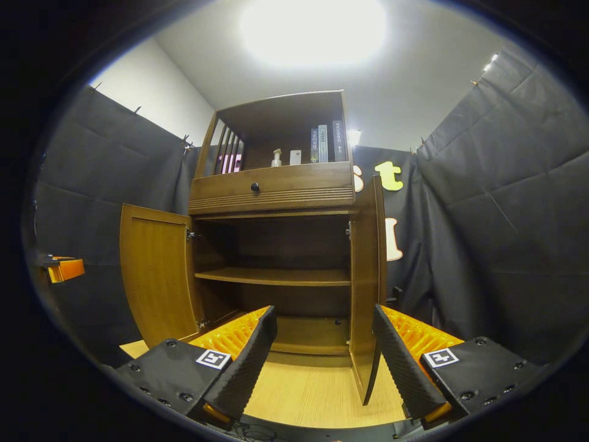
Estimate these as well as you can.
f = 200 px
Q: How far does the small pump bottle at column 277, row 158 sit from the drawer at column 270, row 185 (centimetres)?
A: 13.2 cm.
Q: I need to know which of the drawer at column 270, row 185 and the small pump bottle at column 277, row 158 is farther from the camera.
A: The small pump bottle.
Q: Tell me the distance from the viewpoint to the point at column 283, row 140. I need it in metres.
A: 0.374 m.
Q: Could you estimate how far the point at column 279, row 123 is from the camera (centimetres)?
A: 34.4 cm.
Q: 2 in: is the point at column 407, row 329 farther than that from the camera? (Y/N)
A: Y.
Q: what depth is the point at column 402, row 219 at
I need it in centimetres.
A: 50.8 cm.
